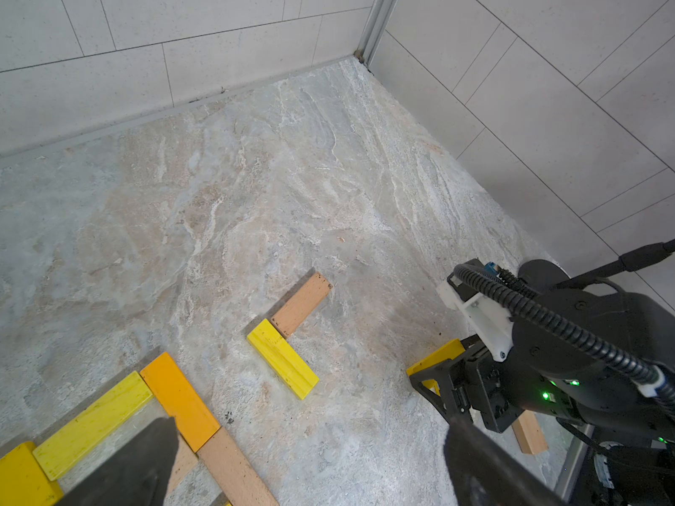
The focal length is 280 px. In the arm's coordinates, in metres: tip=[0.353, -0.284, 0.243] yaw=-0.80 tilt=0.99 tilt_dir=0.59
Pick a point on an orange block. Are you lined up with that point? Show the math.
Orange block: pixel (197, 424)
Where the gripper would land if it went straight down: (252, 428)
Error right in the image ≈ -0.052 m
Error up in the image ≈ 0.003 m
Image right, in the arm's axes = (cos(yaw), sin(yaw)) = (cos(-0.80), sin(-0.80)) = (0.697, -0.717)
Image up, in the arm's axes = (-sin(yaw), cos(yaw)) = (0.717, 0.697)
Move = error right × image right + error up × image up = -0.052 × (0.697, -0.717) + 0.003 × (0.717, 0.697) = (-0.034, 0.039) m
Target = tip + move = (0.353, -0.284) + (-0.034, 0.039) = (0.319, -0.245) m
Distance to move = √((-0.034)² + 0.039²) = 0.052 m
Lined up (within 0.02 m)? 0.052 ≥ 0.02, so no
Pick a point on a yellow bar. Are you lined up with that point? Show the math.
Yellow bar: pixel (17, 482)
Where the gripper would land if it went straight down: (252, 428)
Error right in the image ≈ -0.181 m
Error up in the image ≈ -0.036 m
Image right, in the arm's axes = (cos(yaw), sin(yaw)) = (cos(-0.80), sin(-0.80)) = (0.697, -0.717)
Image up, in the arm's axes = (-sin(yaw), cos(yaw)) = (0.717, 0.697)
Move = error right × image right + error up × image up = -0.181 × (0.697, -0.717) + (-0.036) × (0.717, 0.697) = (-0.152, 0.105) m
Target = tip + move = (0.353, -0.284) + (-0.152, 0.105) = (0.201, -0.179) m
Distance to move = √((-0.152)² + 0.105²) = 0.185 m
Lined up (within 0.02 m)? 0.185 ≥ 0.02, so no
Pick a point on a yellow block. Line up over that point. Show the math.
Yellow block: pixel (292, 370)
Where the gripper would land if it went straight down: (252, 428)
Error right in the image ≈ 0.038 m
Error up in the image ≈ 0.054 m
Image right, in the arm's axes = (cos(yaw), sin(yaw)) = (cos(-0.80), sin(-0.80)) = (0.697, -0.717)
Image up, in the arm's axes = (-sin(yaw), cos(yaw)) = (0.717, 0.697)
Move = error right × image right + error up × image up = 0.038 × (0.697, -0.717) + 0.054 × (0.717, 0.697) = (0.065, 0.010) m
Target = tip + move = (0.353, -0.284) + (0.065, 0.010) = (0.418, -0.274) m
Distance to move = √(0.065² + 0.010²) = 0.066 m
Lined up before moving (within 0.02 m)? 0.066 ≥ 0.02, so no
